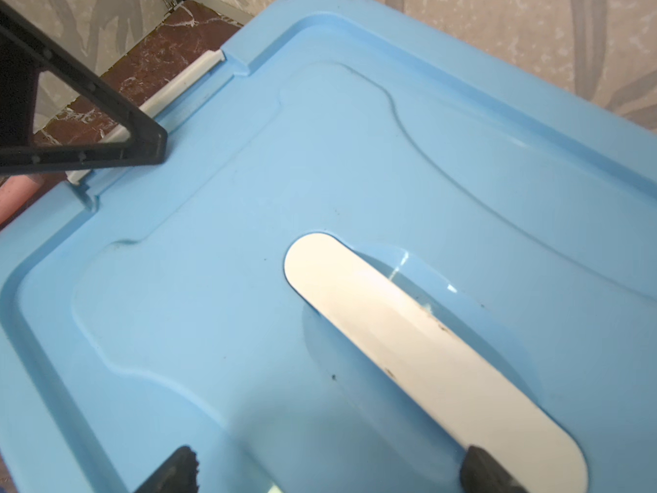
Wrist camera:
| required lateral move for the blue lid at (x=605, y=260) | right |
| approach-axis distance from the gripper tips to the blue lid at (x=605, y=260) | 4 cm |
